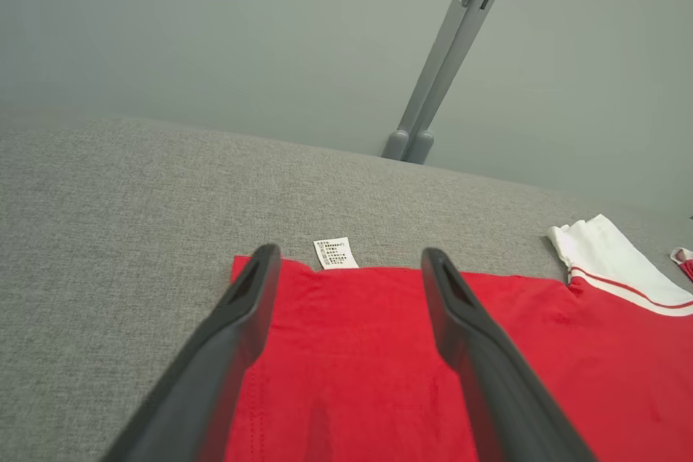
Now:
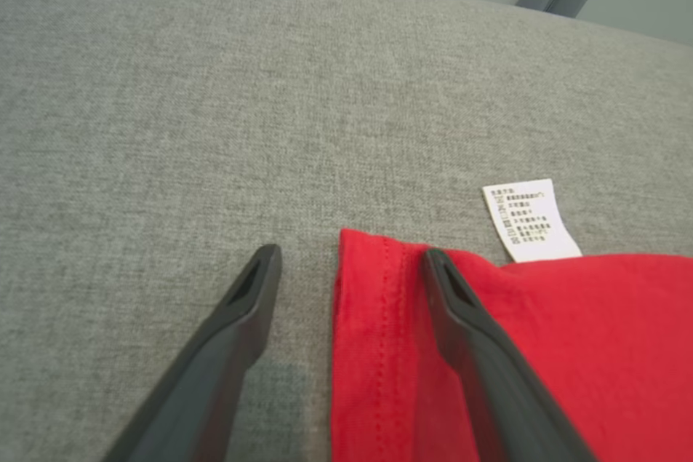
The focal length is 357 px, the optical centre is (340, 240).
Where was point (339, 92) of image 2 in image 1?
[243, 198]
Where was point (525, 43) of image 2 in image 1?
[349, 175]
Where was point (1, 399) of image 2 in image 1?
[63, 329]
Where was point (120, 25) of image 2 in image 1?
[123, 162]
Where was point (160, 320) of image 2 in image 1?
[147, 296]
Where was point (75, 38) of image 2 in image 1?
[98, 167]
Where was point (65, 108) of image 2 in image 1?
[95, 202]
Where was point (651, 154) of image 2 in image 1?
[410, 227]
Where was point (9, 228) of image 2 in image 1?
[66, 256]
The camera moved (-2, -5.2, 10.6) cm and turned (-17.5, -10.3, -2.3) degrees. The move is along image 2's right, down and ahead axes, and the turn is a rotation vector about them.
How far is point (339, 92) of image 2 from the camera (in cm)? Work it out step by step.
Match in image 1: (243, 198)
Lens distortion: small
Corrected for the turn = (243, 198) rotated by (17.5, 10.3, 2.3) degrees = (309, 80)
Disparity in x = 309 - 339 = -30 px
Pixels from centre = 309 - 340 = -31 px
Depth = (focal length * move right - pixels from centre * move ahead) / disparity = (357 * (-2) - (-31) * 10.6) / (-30) = (-714 - (-328.6)) / (-30) = -385.4 / (-30) = 12.8 cm
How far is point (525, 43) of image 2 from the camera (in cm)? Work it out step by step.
Match in image 1: (349, 175)
Lens distortion: small
Corrected for the turn = (349, 175) rotated by (17.5, 10.3, 2.3) degrees = (425, 50)
Disparity in x = 425 - 525 = -100 px
Pixels from centre = 425 - 340 = 85 px
Depth = (focal length * move right - pixels from centre * move ahead) / disparity = (357 * (-2) - 85 * 10.6) / (-100) = (-714 - 901) / (-100) = -1615 / (-100) = 16.1 cm
